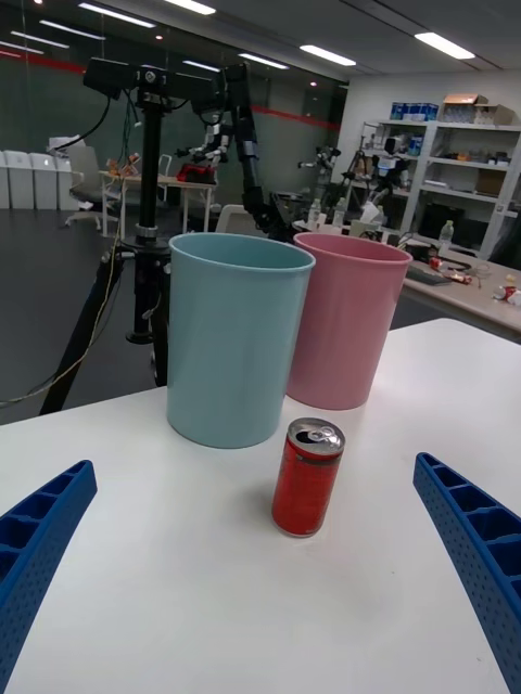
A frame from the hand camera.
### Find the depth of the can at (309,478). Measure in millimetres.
~368 millimetres.

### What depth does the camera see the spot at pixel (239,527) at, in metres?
~0.402 metres.

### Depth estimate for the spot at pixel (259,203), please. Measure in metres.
~0.787 metres.

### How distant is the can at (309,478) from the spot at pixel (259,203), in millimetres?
~569 millimetres.

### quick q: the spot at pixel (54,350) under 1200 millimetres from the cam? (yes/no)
No.

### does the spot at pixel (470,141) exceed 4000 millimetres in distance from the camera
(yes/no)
Yes.

